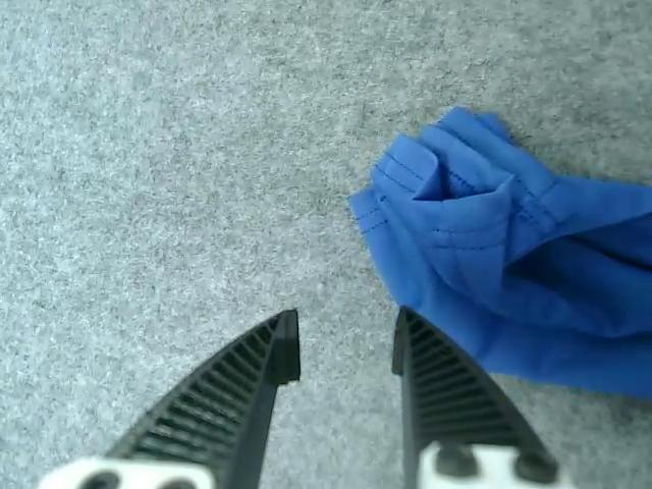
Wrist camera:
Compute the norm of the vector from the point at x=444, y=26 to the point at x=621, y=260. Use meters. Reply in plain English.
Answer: The point at x=444, y=26 and the point at x=621, y=260 sit about 0.136 m from each other.
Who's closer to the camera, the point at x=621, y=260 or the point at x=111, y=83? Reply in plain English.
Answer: Out of the point at x=621, y=260 and the point at x=111, y=83, closest to the camera is the point at x=621, y=260.
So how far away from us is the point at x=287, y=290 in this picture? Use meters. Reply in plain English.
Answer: Measured from the camera, the point at x=287, y=290 is 0.235 m away.
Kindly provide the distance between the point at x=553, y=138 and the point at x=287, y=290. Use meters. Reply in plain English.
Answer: The segment joining the point at x=553, y=138 and the point at x=287, y=290 has a length of 0.145 m.
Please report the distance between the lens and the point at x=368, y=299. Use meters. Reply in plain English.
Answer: The point at x=368, y=299 has a depth from the camera of 0.225 m.
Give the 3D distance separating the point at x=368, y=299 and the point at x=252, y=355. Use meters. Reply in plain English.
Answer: As the crow flies, the point at x=368, y=299 to the point at x=252, y=355 is 0.119 m.
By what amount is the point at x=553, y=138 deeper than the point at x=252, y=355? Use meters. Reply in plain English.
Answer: The point at x=553, y=138 is farther from the camera than the point at x=252, y=355 by 0.100 m.
